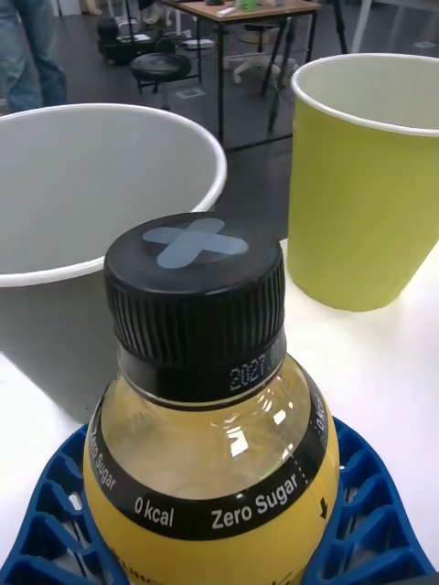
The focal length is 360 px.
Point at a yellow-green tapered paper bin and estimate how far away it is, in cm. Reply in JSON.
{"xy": [365, 199], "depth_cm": 31.7}
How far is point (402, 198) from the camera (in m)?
0.307
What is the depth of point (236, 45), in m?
3.347
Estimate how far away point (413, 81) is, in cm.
38.5
